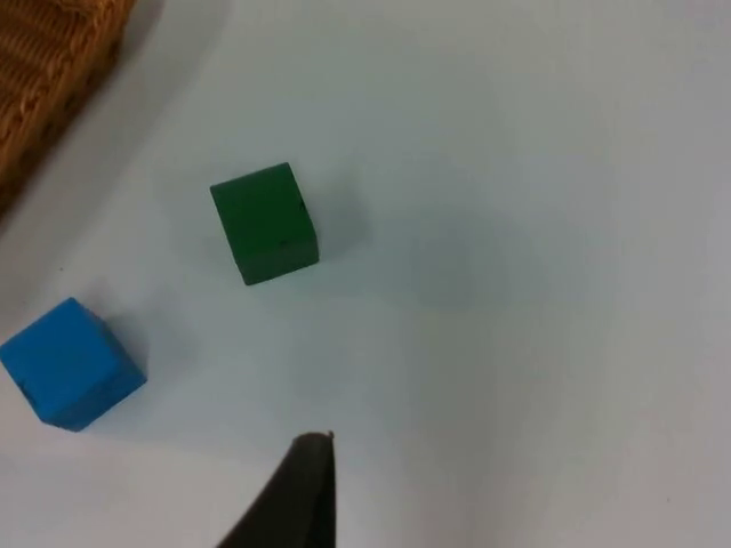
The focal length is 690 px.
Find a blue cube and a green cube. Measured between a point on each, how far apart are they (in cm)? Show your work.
Blue cube: at (66, 362), depth ≈ 37.0 cm
Green cube: at (263, 211), depth ≈ 39.8 cm
Gap across the image ≈ 12.9 cm
Depth gap = 39.8 - 37.0 = 2.8 cm
Total distance = √(gap across the image² + depth gap²) = √(12.9² + 2.8²) = 13.2 cm
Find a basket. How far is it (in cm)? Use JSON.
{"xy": [41, 48], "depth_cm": 47.6}
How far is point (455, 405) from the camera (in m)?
0.413
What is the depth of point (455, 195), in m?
0.456
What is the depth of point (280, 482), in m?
0.098
